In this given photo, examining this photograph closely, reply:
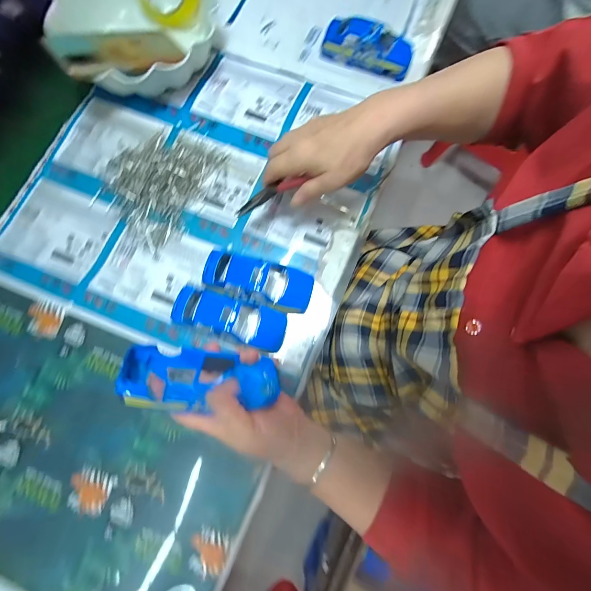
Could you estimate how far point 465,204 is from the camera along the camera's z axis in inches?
50.20

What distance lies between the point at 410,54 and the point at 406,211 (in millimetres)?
989

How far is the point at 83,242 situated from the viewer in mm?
375

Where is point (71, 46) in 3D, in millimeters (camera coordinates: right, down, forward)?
(-272, -304, 355)

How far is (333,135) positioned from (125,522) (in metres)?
0.440

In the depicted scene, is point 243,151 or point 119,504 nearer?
point 119,504

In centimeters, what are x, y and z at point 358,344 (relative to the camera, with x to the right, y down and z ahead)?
(9.0, 7.0, 41.2)

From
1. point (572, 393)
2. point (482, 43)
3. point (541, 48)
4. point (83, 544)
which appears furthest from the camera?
point (482, 43)

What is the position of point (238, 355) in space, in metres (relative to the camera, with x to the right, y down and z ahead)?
(-0.056, 0.059, 0.285)

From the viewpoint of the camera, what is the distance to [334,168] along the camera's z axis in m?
0.277

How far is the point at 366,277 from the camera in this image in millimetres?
458

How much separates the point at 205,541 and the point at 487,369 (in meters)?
0.313

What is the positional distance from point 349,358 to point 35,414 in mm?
384

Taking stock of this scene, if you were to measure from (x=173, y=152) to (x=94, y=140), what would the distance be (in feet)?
0.384

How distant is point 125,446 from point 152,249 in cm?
22.8

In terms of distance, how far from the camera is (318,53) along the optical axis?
0.432 meters

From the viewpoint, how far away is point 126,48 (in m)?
0.383

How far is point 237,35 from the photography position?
43.2 centimetres

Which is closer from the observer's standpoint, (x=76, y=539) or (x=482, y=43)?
(x=76, y=539)

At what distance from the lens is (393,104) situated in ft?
0.858

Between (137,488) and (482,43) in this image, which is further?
(482,43)

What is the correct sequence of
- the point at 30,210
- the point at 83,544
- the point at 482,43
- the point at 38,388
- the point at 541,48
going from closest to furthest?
the point at 541,48, the point at 83,544, the point at 38,388, the point at 30,210, the point at 482,43

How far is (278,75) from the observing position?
0.422 m
